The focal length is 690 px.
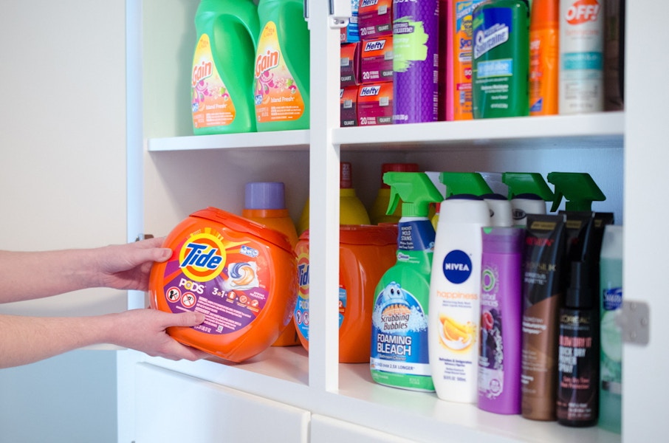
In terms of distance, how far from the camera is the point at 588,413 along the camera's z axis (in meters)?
0.95

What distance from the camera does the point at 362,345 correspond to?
1.37 m

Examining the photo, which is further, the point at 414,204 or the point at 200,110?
the point at 200,110

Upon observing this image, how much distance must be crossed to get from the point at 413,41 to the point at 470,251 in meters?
0.34

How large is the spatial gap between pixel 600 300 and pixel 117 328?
80 centimetres

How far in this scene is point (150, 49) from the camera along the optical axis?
148 centimetres

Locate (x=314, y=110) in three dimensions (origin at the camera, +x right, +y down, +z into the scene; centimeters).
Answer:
(-3, -18, 115)

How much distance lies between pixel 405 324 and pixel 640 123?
51cm

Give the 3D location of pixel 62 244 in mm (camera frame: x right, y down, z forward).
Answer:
(-568, 49, 1451)

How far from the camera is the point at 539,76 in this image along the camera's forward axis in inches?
36.8

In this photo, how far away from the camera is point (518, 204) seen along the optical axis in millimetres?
1151

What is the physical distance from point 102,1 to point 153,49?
0.14m

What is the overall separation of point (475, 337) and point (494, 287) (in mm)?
93

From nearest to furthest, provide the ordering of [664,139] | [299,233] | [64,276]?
[664,139] → [64,276] → [299,233]

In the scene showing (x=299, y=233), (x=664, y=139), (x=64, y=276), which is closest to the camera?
(x=664, y=139)

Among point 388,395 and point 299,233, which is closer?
point 388,395

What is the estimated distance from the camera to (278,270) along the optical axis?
4.19 feet

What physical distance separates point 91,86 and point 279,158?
0.46m

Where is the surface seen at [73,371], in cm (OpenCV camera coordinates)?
(-58, 34, 155)

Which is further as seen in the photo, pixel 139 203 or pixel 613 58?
pixel 139 203

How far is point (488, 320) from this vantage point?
103cm

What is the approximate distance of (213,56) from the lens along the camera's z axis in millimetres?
1420

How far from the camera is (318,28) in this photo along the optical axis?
45.1 inches
